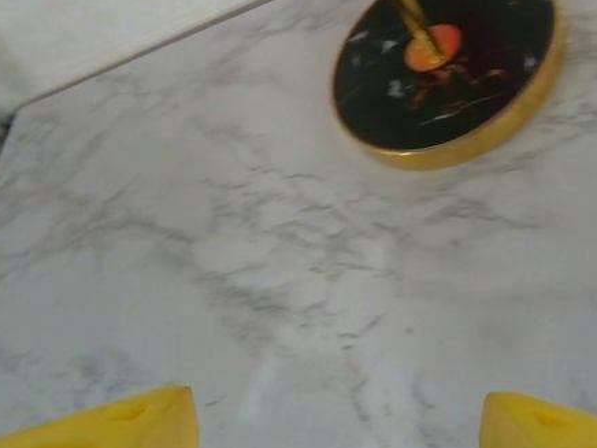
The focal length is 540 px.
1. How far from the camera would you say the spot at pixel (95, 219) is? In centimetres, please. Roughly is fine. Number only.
52
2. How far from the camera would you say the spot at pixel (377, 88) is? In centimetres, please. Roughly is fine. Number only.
35
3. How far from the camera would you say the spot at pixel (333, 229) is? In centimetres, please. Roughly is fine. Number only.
35
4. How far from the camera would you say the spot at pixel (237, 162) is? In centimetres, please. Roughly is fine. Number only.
44
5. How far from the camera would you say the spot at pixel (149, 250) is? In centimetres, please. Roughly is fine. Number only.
46
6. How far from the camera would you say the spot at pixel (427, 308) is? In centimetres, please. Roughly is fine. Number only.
29
